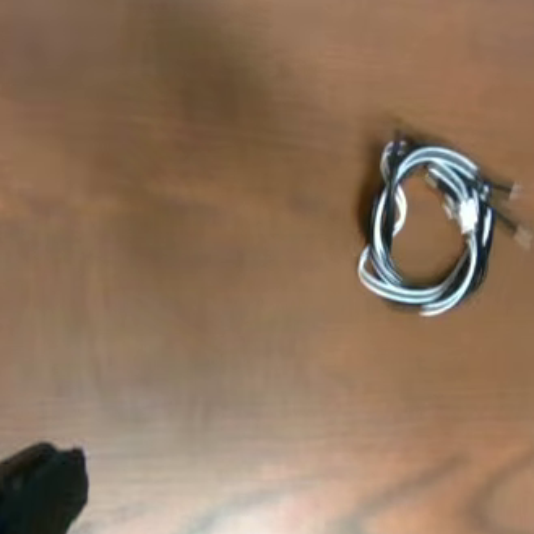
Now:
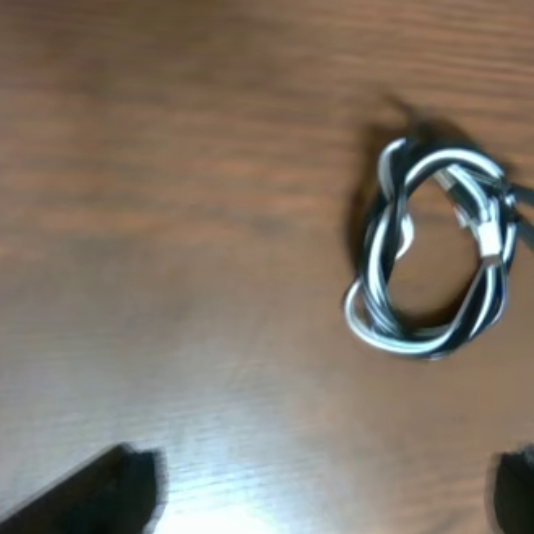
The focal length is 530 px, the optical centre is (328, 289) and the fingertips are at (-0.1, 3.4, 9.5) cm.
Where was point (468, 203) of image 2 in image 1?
[450, 194]
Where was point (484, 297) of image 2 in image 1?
[469, 266]
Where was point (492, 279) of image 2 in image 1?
[475, 253]
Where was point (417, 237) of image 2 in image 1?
[412, 218]
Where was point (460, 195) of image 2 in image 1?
[444, 192]
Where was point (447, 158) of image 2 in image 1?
[430, 153]
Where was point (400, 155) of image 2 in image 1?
[396, 152]
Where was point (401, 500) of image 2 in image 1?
[408, 437]
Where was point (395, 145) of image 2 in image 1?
[392, 144]
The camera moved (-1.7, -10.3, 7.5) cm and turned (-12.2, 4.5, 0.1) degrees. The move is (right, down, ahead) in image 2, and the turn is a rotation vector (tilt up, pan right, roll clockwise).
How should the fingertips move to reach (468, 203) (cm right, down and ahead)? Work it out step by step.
Same point in image 1: (450, 194)
Lens distortion: small
Without the rotation = (450, 194) rotated by (12.2, -4.5, -0.1) degrees = (413, 73)
Shift in y = 73 - 203 = -130 px
Pixels from centre = 73 - 289 = -216 px
Depth = (focal length * move down - pixels from centre * move ahead) / shift = (530 * (-10.3) - (-216) * 7.5) / (-130) = (-5459 - (-1620)) / (-130) = -3839 / (-130) = 29.5 cm
Right of the camera = (x - centre x) * depth / focal length = (468 - 328) * 29.5 / 530 = 7.8 cm
Down from the camera = (y - centre y) * depth / focal length = (203 - 289) * 29.5 / 530 = -4.8 cm
From the fingertips = (right, down, depth) - fingertips = (7.8, -4.8, 29.5) - (-0.1, 3.4, 9.5) = (7.9, -8.2, 20.0) cm
Between the fingers? no
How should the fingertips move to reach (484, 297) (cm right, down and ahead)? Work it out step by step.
Same point in image 1: (469, 266)
Lens distortion: small
Without the rotation = (469, 266) rotated by (12.2, -4.5, -0.1) degrees = (429, 151)
Shift in y = 151 - 297 = -146 px
Pixels from centre = 151 - 289 = -138 px
Depth = (focal length * move down - pixels from centre * move ahead) / shift = (530 * (-10.3) - (-138) * 7.5) / (-146) = (-5459 - (-1035)) / (-146) = -4424 / (-146) = 30.3 cm
Right of the camera = (x - centre x) * depth / focal length = (484 - 328) * 30.3 / 530 = 8.9 cm
Down from the camera = (y - centre y) * depth / focal length = (297 - 289) * 30.3 / 530 = 0.5 cm
From the fingertips = (right, down, depth) - fingertips = (8.9, 0.5, 30.3) - (-0.1, 3.4, 9.5) = (9.0, -2.9, 20.8) cm
Between the fingers? no
